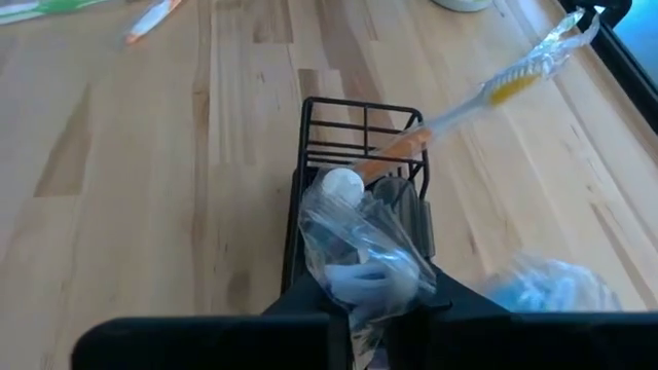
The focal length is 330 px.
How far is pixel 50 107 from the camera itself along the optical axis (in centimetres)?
28.3

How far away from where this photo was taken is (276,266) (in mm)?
249

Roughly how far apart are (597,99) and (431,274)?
453 mm

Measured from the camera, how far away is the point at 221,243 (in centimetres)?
25.1

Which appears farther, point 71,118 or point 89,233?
point 71,118

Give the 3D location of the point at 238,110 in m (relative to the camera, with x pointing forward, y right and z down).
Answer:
(0.311, -0.092, -0.069)

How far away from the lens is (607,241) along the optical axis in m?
0.303

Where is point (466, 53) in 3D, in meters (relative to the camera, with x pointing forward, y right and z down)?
(0.400, 0.158, -0.157)

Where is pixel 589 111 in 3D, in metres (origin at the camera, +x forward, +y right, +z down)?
(0.382, 0.295, -0.084)

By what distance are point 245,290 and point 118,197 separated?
0.406 ft

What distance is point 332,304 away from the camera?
62mm

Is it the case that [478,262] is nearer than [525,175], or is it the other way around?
[478,262]

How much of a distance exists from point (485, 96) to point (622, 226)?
26.8cm

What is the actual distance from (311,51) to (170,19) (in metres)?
0.155

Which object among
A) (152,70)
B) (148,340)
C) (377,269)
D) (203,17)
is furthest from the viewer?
(203,17)

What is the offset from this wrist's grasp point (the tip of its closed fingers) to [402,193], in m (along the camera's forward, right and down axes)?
(0.078, 0.027, -0.013)

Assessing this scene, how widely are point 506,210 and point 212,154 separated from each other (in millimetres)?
268

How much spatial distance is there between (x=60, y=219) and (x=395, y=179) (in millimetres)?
244

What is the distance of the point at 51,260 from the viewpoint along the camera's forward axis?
22.8 cm

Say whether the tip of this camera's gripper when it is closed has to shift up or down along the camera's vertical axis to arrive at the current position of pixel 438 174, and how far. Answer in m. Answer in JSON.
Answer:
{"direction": "up", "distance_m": 0.028}

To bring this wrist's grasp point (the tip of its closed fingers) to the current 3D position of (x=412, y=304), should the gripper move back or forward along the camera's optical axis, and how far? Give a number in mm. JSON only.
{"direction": "back", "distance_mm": 44}

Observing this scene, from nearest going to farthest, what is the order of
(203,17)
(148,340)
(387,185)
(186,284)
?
(148,340) < (387,185) < (186,284) < (203,17)

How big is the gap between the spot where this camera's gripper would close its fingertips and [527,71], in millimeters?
106

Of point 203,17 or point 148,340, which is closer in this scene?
point 148,340

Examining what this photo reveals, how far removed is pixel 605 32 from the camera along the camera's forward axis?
0.436 metres

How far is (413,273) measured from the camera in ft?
0.238

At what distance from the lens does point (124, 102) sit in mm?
296
